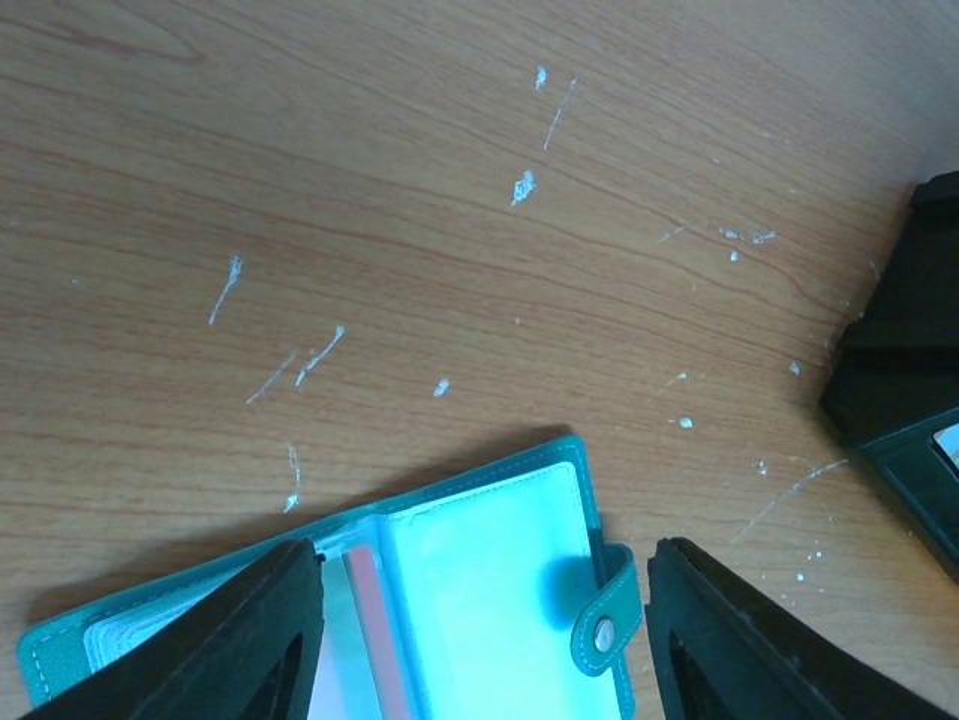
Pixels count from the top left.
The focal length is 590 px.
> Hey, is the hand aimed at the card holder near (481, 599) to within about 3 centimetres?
No.
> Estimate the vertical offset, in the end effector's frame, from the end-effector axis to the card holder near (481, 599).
The gripper's vertical error to the card holder near (481, 599), expressed in its own frame, is 2.5 inches down.
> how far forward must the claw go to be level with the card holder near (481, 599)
In the gripper's forward direction, the gap from the tips to the card holder near (481, 599) measures 2.1 inches.
